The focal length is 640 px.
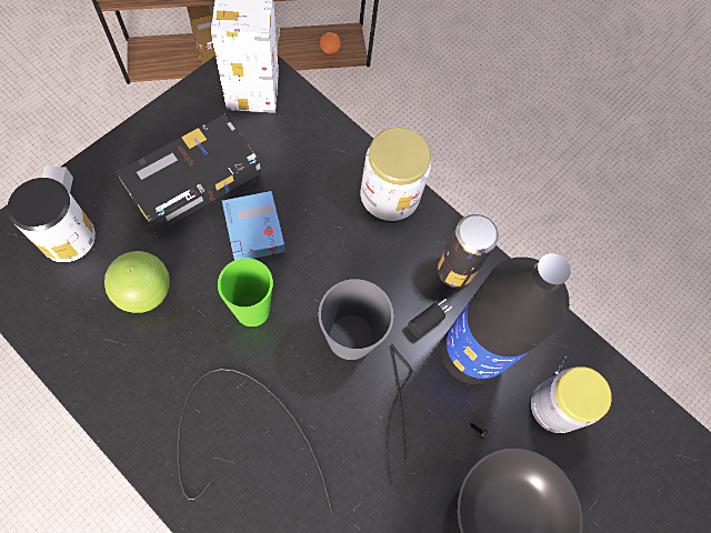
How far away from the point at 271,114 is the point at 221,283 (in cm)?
33.1

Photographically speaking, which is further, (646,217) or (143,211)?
(646,217)

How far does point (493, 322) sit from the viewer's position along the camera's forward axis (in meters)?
0.645

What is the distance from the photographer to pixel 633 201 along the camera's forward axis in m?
1.974

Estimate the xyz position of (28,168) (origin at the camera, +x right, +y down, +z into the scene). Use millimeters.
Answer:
(-958, -288, 1880)

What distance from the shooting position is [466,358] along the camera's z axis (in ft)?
2.532

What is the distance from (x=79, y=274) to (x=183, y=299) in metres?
0.146

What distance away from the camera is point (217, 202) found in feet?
3.033

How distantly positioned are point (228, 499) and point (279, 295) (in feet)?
0.875

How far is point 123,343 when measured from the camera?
84.1 cm

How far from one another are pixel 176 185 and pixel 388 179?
0.971ft

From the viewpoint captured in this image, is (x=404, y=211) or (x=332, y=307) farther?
(x=404, y=211)

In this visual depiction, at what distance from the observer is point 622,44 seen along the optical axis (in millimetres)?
2198

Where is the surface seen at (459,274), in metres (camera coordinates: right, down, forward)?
(0.138, 0.011, 0.850)

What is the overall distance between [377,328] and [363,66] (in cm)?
145.5

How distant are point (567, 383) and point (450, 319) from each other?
0.608 ft

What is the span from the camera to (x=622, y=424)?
84.5 centimetres

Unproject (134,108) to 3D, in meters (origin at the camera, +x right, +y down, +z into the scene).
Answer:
(-0.680, -0.488, 1.979)

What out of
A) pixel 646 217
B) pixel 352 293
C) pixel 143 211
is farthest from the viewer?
pixel 646 217

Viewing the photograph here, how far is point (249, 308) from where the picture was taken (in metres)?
0.759

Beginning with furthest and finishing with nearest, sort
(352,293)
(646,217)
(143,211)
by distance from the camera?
(646,217), (143,211), (352,293)

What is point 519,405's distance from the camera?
0.846 m
